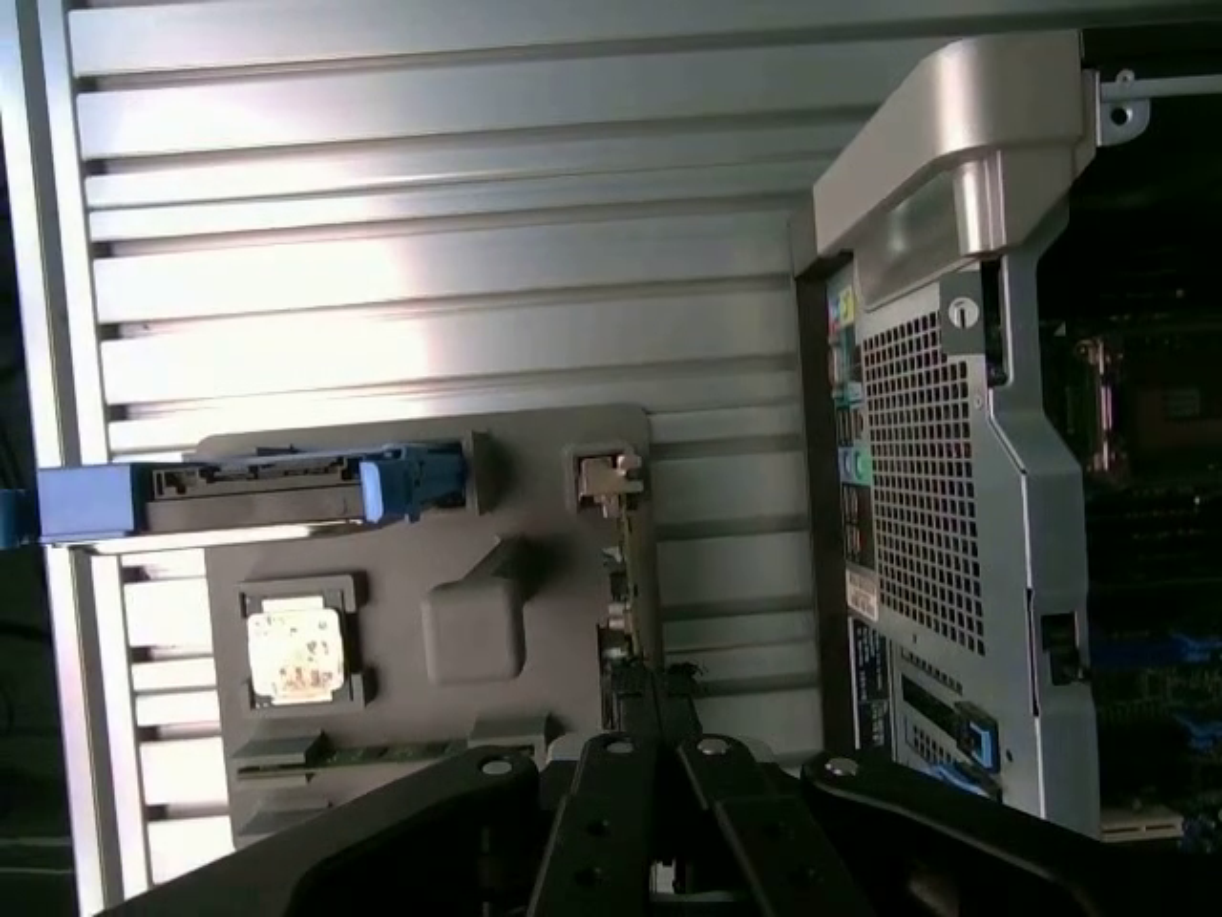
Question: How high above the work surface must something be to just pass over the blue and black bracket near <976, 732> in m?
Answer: Its top is 0.145 m up.

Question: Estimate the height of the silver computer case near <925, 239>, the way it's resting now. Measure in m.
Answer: It stands 0.167 m high.

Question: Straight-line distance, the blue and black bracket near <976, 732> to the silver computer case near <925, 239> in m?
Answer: approx 0.160 m

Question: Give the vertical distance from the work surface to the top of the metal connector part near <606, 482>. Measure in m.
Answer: It reaches 0.126 m.

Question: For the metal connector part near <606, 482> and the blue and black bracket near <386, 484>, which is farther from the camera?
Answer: That's the metal connector part.

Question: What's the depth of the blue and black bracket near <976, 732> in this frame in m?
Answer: It's about 0.236 m away.

